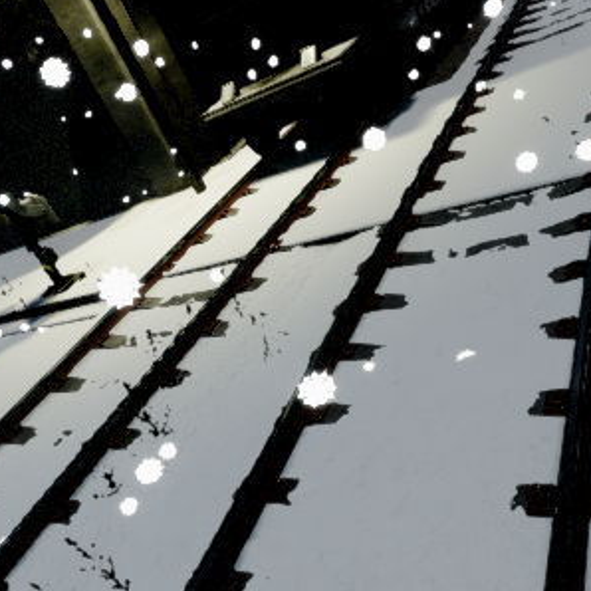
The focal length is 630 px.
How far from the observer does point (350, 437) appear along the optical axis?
15.4 feet

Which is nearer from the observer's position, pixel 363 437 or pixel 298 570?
pixel 298 570

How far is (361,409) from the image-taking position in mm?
4925

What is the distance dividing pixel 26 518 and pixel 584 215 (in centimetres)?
553

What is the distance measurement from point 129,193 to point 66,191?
5.90 ft

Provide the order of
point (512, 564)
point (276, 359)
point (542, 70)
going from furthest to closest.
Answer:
1. point (542, 70)
2. point (276, 359)
3. point (512, 564)

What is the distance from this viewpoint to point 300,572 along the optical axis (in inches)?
150

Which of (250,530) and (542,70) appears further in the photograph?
(542,70)

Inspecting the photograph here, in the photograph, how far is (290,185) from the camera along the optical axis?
1075 cm

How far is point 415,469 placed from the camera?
163 inches

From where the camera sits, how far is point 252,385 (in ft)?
19.7

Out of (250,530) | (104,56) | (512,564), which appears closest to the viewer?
(512,564)

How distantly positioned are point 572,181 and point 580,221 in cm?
94

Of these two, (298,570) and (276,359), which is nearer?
(298,570)

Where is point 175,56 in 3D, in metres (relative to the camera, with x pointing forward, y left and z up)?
(14.74, 2.77, 5.37)

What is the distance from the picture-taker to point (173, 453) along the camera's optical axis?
5228mm

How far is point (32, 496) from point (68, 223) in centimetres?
1180

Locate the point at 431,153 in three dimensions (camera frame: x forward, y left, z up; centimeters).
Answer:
(836, -170, 177)

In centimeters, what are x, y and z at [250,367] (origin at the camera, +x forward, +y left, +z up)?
(640, 47, -76)

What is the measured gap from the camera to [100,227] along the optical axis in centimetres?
1503

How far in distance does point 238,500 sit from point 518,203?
4281 millimetres

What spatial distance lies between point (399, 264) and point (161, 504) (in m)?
3.34

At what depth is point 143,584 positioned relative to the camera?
169 inches
